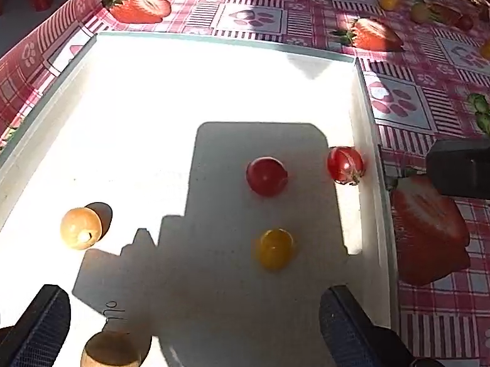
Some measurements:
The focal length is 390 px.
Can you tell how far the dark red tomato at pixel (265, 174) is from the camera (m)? 0.205
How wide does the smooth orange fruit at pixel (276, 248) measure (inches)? 0.8
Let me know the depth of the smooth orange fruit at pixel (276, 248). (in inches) 7.0
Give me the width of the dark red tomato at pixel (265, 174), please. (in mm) 22
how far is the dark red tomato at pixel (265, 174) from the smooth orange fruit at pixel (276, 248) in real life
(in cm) 4.4
